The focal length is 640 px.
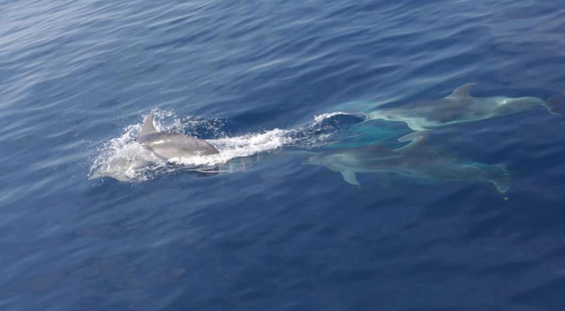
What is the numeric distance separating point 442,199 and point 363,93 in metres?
6.68

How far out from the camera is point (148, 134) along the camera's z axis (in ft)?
60.2

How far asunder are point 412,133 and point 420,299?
6812 millimetres

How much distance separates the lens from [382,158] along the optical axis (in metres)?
16.2

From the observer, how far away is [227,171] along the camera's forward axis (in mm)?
17328

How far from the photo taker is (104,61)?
28.3 metres

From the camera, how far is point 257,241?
13961 millimetres

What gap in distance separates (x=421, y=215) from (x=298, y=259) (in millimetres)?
2839

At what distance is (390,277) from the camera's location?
39.4 feet

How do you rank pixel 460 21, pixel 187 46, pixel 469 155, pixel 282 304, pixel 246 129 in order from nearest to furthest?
pixel 282 304 → pixel 469 155 → pixel 246 129 → pixel 460 21 → pixel 187 46

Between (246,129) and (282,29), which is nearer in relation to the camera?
(246,129)

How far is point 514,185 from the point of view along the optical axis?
13797mm

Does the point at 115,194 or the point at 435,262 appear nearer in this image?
the point at 435,262

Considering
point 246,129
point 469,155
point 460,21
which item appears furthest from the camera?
point 460,21

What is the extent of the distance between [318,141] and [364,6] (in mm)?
11955

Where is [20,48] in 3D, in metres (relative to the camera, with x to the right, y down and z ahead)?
(-13.68, -5.58, 33.44)

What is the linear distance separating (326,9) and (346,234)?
16.9m

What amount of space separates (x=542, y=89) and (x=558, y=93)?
53 cm

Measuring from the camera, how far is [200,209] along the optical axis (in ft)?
51.8

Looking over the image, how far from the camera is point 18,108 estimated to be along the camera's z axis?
998 inches

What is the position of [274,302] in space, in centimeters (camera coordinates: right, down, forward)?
(-15, 275, 1201)

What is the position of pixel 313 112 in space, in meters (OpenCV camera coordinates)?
(0.93, -1.31, 19.41)

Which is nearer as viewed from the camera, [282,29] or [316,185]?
[316,185]
